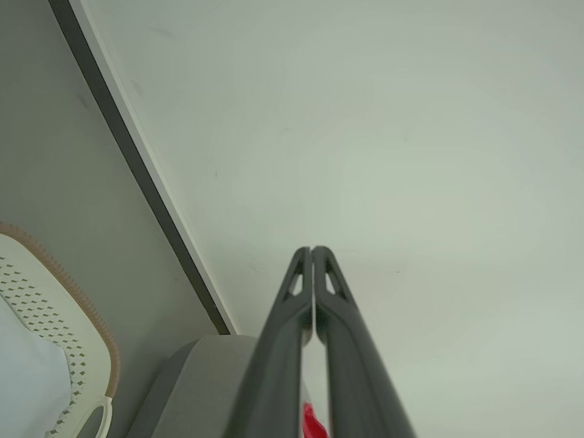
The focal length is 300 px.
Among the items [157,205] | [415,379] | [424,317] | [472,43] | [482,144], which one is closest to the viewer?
[472,43]

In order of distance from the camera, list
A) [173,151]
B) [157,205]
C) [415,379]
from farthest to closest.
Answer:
[415,379]
[157,205]
[173,151]

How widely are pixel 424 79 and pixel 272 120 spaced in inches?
11.54

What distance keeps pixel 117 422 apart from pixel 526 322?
3.504ft

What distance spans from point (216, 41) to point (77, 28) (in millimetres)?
261

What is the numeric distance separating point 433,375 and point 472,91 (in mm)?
933

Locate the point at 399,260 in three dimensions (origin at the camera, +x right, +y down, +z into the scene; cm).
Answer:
(27.7, 10.7, 74.8)

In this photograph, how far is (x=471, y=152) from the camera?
58.1 cm

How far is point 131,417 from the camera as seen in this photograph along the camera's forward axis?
617 millimetres

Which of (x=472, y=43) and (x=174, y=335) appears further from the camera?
(x=174, y=335)

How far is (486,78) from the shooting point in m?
0.509

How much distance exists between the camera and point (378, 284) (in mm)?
801

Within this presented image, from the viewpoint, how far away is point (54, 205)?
0.524 metres

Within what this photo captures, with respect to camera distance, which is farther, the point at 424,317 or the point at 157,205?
the point at 424,317

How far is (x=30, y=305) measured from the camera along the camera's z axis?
1.294ft

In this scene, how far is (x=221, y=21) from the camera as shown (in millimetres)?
524

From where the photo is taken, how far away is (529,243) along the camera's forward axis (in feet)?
2.190

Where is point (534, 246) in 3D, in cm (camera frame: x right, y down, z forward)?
(58.3, 6.6, 67.1)

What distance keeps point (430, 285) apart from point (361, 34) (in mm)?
618

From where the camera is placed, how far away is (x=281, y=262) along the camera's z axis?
806 mm

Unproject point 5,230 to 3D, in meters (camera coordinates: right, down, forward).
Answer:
(-0.300, 0.012, 0.311)

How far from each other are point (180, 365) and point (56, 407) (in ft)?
0.899

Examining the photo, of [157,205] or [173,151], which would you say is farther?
[157,205]
